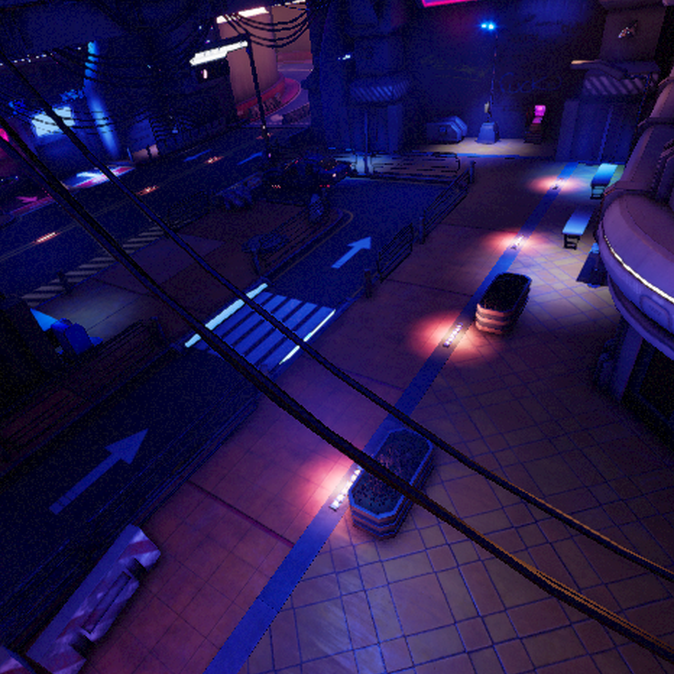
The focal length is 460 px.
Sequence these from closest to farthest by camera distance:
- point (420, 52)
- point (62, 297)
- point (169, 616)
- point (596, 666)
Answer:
point (596, 666) < point (169, 616) < point (62, 297) < point (420, 52)

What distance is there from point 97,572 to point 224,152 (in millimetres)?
33589

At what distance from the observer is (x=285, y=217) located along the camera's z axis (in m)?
23.1

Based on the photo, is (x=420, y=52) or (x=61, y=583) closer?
(x=61, y=583)

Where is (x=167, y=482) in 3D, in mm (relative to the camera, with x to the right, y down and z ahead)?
(-4061, 3464, 10692)

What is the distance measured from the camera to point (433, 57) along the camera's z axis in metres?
28.5

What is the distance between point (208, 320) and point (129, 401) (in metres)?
4.07

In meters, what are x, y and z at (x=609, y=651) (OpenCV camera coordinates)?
(4.18, 4.87, 7.28)

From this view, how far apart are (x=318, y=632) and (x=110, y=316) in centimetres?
1394

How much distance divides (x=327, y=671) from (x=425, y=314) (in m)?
10.3

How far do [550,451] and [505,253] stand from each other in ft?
30.3

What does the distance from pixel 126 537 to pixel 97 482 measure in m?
3.16

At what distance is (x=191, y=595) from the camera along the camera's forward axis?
8.51 m

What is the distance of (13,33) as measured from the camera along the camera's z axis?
1515 cm

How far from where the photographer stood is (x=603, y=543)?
197 cm

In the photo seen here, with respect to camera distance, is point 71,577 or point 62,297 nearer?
point 71,577

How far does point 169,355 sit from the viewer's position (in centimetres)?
1514

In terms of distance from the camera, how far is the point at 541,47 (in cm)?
2554

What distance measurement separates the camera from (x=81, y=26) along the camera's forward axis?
55.4 feet

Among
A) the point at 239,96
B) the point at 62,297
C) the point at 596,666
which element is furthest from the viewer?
the point at 239,96

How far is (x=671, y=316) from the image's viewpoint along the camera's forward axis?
7.31 meters

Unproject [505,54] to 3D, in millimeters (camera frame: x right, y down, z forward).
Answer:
(9194, -15554, 26536)

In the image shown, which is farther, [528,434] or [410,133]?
[410,133]
